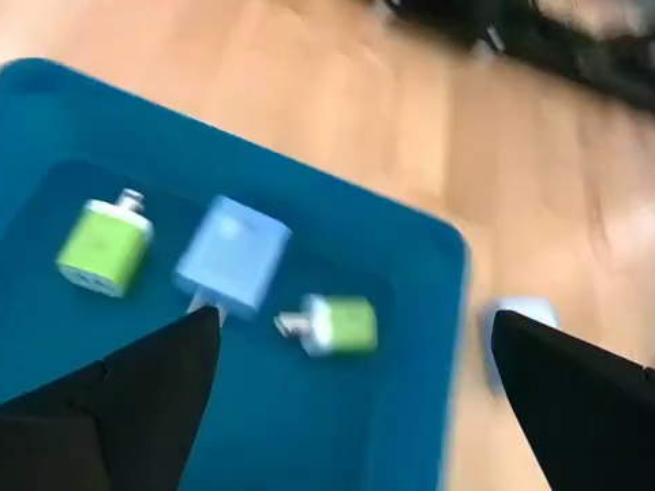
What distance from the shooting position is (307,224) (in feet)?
0.898

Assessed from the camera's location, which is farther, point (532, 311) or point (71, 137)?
point (532, 311)

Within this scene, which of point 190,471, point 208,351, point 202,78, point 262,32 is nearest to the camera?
point 208,351

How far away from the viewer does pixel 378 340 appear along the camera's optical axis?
0.283 metres

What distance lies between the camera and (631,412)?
0.067 metres

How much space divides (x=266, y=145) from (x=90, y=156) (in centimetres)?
11.6

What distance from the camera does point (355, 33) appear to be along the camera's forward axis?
1.294 feet

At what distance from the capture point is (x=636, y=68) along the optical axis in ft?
1.542

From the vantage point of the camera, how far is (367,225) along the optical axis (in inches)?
10.35

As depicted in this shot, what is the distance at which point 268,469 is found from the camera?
233 mm

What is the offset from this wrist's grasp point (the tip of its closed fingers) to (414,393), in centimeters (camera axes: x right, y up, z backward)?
(4.1, -6.1, -13.3)

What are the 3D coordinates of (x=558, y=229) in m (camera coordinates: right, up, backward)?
(0.192, 0.013, -0.372)

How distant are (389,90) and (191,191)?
0.199 m

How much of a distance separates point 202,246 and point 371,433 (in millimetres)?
146

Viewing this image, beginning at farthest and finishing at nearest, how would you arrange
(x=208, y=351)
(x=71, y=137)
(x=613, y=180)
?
(x=613, y=180) > (x=71, y=137) > (x=208, y=351)

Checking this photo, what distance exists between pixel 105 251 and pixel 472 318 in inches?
9.39

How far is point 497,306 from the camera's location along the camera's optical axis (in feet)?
1.032

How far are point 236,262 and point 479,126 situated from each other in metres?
0.263

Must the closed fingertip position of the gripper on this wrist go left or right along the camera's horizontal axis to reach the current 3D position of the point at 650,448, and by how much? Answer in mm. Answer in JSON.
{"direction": "right", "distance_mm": 39}

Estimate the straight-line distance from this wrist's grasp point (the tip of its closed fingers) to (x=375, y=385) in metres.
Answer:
0.176

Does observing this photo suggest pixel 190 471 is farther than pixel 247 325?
No

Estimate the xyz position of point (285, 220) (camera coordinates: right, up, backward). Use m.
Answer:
(-0.026, 0.016, -0.276)

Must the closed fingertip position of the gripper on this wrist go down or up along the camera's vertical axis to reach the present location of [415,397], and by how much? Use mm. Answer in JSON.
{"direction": "down", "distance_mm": 62}

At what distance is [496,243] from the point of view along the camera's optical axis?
1.137 ft

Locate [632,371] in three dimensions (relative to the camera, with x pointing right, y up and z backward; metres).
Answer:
(0.051, -0.021, -0.074)

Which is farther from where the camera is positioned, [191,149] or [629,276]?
[629,276]

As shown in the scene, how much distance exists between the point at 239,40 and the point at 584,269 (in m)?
0.334
